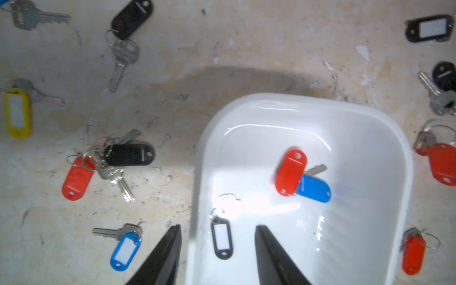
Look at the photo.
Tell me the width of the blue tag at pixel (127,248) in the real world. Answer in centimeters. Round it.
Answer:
2 centimeters
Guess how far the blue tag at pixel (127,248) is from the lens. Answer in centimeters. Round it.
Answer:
18 centimeters
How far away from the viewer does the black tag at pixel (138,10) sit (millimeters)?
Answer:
160 millimeters
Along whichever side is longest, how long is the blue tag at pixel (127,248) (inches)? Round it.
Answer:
2 inches
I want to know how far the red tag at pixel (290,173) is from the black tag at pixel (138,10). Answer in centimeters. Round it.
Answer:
22 centimeters
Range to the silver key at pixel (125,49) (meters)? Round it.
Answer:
0.16 meters
